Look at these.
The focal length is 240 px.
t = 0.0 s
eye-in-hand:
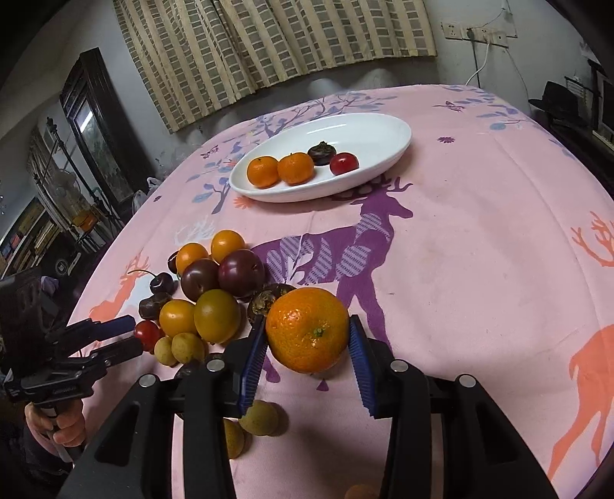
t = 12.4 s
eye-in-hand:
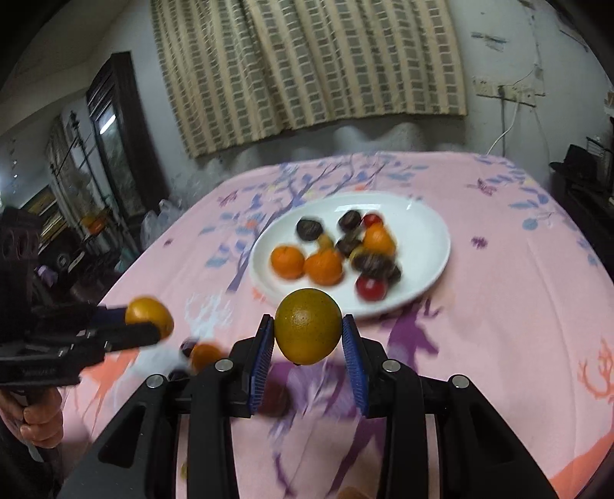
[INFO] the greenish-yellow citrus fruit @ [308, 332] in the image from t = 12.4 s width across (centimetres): 3.8
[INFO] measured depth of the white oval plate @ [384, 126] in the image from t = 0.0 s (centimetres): 29.9
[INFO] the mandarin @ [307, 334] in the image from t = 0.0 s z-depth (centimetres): 10.1
